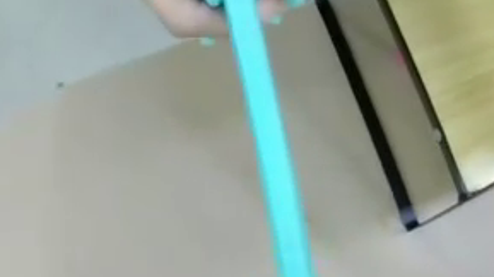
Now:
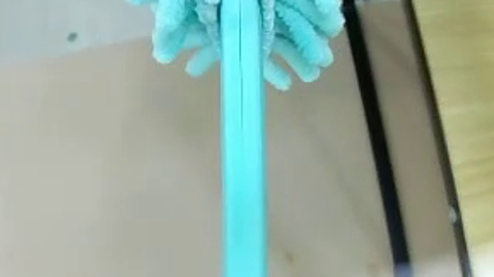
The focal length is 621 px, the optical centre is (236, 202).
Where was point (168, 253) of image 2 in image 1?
[203, 235]
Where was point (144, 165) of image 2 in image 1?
[169, 162]
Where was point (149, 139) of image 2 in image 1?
[170, 139]
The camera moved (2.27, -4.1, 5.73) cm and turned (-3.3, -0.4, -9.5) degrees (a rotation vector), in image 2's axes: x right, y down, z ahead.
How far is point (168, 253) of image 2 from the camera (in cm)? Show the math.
In image 1: (203, 235)
Lens distortion: small
Corrected for the turn = (203, 235) rotated by (3.3, 0.4, 9.5) degrees = (205, 194)
Parallax in y = 194 - 253 = -59 px
Pixels from centre = 194 - 202 = -8 px
Depth = (focal length * move down - pixels from centre * move ahead) / parallax = (621 * (-4.1) - (-8) * 5.73) / (-59) = (-2546.1 - (-45.84)) / (-59) = -2500.26 / (-59) = 42.4 cm
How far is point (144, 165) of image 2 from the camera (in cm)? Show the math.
In image 1: (169, 162)
Lens distortion: small
Corrected for the turn = (169, 162) rotated by (3.3, 0.4, 9.5) degrees = (184, 116)
Parallax in y = 116 - 165 = -49 px
Pixels from centre = 116 - 202 = -86 px
Depth = (focal length * move down - pixels from centre * move ahead) / parallax = (621 * (-4.1) - (-86) * 5.73) / (-49) = (-2546.1 - (-492.78)) / (-49) = -2053.32 / (-49) = 41.9 cm
